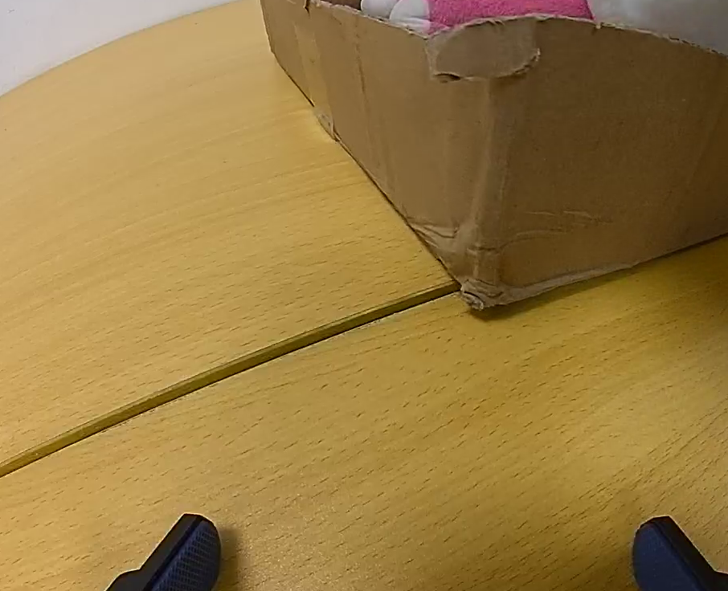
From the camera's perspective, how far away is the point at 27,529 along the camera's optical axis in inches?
5.47

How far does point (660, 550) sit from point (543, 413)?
0.07 meters

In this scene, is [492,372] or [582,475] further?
[492,372]

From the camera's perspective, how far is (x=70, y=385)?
7.23 inches

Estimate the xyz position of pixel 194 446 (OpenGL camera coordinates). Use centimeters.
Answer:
(-5.9, -4.9, -15.8)

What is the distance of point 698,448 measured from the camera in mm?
136

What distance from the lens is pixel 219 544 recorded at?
12.8 centimetres

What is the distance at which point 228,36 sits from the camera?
0.55 meters

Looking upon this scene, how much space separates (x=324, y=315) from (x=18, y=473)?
0.14m

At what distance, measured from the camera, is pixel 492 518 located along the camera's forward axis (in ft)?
0.43

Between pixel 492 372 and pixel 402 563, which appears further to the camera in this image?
pixel 492 372

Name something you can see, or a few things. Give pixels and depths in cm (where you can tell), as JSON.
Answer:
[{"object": "yellow wooden table", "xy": [435, 434], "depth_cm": 15.3}, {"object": "brown cardboard box", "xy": [596, 169]}]

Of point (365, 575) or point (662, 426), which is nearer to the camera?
point (365, 575)

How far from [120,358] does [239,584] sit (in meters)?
0.11

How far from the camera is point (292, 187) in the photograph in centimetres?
26.1

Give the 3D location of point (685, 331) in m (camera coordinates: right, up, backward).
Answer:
(0.130, -0.010, -0.172)

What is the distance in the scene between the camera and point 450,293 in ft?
0.64

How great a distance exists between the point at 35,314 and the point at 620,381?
27.3 cm
